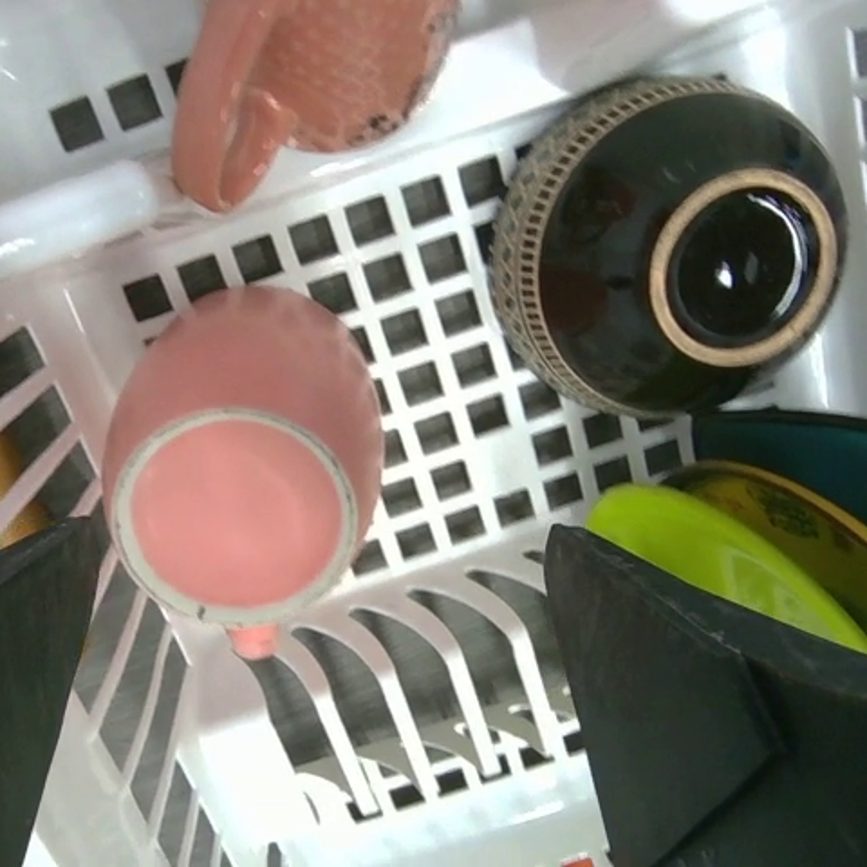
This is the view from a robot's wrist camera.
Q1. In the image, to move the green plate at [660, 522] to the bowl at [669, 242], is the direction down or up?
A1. up

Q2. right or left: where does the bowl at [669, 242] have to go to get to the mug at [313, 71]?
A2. left

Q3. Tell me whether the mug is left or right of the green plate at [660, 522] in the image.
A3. left

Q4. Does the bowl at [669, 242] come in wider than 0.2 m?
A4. no

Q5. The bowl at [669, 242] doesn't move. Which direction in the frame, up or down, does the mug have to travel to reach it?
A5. down

